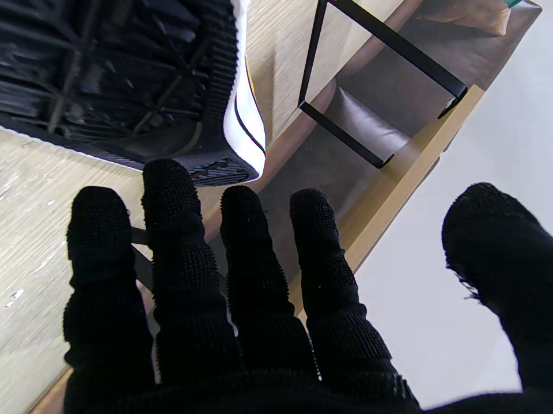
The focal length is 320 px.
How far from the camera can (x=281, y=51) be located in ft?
0.934

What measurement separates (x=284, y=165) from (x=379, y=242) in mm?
181

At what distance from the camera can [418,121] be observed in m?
0.517

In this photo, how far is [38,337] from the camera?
0.270m

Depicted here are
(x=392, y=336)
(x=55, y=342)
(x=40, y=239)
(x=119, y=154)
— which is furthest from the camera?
(x=392, y=336)

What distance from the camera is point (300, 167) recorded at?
0.490 metres

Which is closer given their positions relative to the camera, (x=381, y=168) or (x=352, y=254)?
(x=352, y=254)

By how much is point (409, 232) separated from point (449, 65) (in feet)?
1.005

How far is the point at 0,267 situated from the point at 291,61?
29.2cm

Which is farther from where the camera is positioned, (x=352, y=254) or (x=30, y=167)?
(x=352, y=254)

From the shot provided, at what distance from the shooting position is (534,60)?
55.1 centimetres

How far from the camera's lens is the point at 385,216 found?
247 mm

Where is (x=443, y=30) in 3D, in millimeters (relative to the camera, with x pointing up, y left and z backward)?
(314, -296, -566)

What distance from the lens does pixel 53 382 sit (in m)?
0.392

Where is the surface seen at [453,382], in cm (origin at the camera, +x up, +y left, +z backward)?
(-22.3, -22.4, -40.9)

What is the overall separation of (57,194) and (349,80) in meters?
0.479

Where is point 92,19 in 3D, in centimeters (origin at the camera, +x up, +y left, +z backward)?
(3.9, 3.8, -6.3)

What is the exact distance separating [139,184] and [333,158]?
0.328 meters

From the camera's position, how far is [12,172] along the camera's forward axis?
0.441ft

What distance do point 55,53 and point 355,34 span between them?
18.34 inches

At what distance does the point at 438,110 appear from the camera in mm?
522

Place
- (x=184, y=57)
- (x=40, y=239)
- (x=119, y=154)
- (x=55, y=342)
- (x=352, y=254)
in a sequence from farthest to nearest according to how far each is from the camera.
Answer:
(x=55, y=342), (x=352, y=254), (x=40, y=239), (x=119, y=154), (x=184, y=57)

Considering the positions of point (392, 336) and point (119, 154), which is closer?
point (119, 154)
